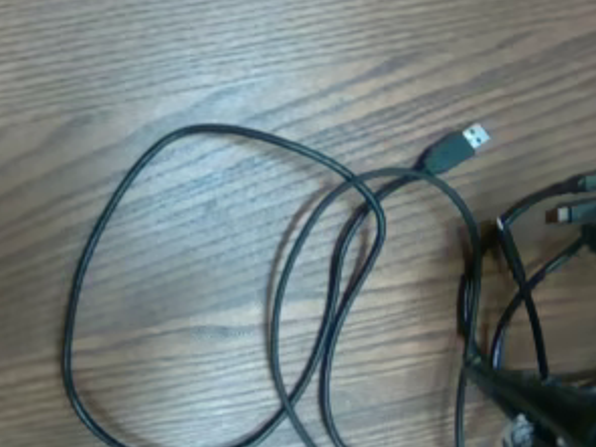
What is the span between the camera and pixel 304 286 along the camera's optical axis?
37.4 cm

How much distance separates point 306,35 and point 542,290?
202mm

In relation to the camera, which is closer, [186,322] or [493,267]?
[186,322]

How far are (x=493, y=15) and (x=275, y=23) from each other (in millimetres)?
127

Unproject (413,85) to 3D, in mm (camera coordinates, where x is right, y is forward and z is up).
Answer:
(63, 387, 77)

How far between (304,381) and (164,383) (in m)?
0.078

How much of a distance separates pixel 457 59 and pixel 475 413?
0.672ft

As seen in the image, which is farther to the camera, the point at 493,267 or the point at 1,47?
the point at 493,267

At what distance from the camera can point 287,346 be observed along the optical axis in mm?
373

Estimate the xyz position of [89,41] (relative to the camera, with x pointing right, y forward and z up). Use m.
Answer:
(-0.112, 0.341, 0.098)

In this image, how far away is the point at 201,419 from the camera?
1.185 ft

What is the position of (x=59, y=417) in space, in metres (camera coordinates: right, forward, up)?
(-0.130, 0.341, -0.106)

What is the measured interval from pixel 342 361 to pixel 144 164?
0.157 metres

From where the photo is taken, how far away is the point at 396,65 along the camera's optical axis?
15.14 inches

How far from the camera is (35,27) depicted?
1.096ft

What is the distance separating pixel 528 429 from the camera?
33.6 cm

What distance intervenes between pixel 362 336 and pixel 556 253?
126 mm

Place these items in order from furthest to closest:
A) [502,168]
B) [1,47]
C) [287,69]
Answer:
[502,168]
[287,69]
[1,47]

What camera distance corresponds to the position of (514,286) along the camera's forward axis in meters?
0.406

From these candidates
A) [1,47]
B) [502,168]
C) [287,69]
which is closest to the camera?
[1,47]

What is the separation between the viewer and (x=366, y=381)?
0.385 metres

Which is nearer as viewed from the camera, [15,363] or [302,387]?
[15,363]

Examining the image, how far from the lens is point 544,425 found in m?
0.306
